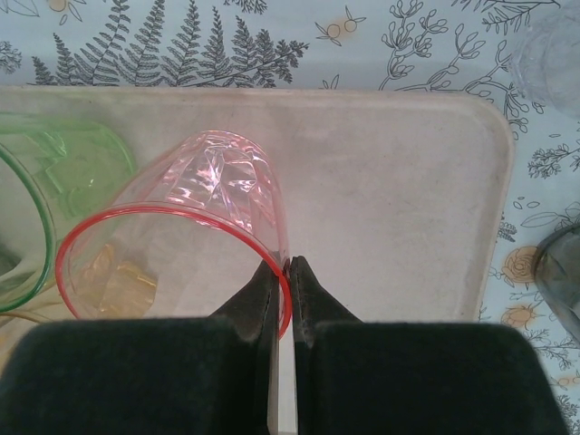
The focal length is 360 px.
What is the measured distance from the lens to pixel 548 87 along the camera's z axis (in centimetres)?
18.6

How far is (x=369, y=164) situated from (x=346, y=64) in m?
0.056

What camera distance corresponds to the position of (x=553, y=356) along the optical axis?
0.244m

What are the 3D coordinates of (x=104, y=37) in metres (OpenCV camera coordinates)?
(-0.103, -0.099, 0.195)

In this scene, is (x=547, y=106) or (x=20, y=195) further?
(x=20, y=195)

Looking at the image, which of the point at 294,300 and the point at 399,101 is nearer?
the point at 294,300

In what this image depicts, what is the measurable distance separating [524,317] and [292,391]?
171mm

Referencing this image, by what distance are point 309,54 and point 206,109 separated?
0.064 meters

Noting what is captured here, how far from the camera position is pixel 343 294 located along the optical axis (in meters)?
0.236

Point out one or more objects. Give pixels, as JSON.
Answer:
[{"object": "green tumbler", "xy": [64, 163]}]

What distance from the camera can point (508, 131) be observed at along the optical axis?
0.635 ft

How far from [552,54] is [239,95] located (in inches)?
6.46

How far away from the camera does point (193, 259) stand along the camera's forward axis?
0.235m

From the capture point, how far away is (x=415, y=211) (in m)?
0.212

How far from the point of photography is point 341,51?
188mm

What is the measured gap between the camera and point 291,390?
268 millimetres

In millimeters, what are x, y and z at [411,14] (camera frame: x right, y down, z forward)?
(61, -103, 180)

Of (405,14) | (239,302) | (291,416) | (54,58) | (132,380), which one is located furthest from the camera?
(291,416)
